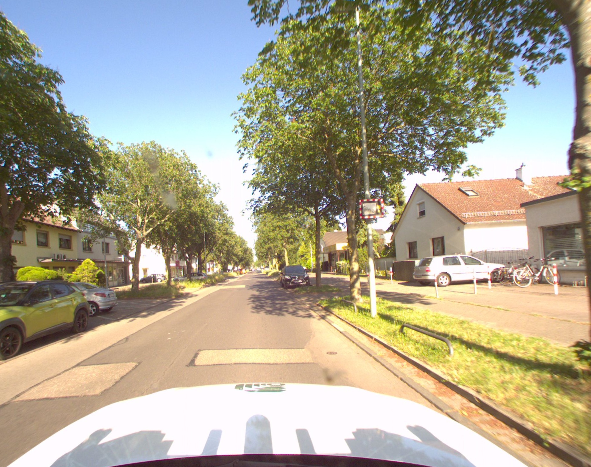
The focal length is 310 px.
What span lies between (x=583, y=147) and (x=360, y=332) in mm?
4753

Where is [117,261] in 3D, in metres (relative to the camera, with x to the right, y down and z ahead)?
(-21.40, 3.25, 34.35)

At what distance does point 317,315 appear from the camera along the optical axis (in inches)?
382

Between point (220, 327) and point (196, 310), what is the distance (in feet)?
12.6

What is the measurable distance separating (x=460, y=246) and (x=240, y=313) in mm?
14582

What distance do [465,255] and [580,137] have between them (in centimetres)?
1340

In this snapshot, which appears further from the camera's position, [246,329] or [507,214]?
[507,214]

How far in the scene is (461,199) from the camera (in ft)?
68.8

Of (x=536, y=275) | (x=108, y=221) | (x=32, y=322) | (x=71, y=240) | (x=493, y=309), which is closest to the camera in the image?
(x=32, y=322)

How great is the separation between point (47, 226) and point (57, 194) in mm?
16517

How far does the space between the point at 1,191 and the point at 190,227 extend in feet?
63.3

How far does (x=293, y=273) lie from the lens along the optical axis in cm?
2175

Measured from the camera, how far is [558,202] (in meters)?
13.7

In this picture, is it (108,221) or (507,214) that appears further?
(108,221)

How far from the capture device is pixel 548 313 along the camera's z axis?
25.5 ft

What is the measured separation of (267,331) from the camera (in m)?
7.25

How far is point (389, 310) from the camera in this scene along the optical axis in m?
8.63

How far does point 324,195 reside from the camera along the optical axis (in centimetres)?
1639

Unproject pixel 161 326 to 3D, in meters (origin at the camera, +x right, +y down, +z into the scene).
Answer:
(-3.75, 2.54, 7.94)

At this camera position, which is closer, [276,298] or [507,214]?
[276,298]

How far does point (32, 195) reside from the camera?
32.3 ft

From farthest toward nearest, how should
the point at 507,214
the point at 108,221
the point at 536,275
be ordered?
the point at 108,221 → the point at 507,214 → the point at 536,275

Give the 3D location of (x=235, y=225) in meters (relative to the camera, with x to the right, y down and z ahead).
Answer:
(-9.30, -1.13, 45.69)
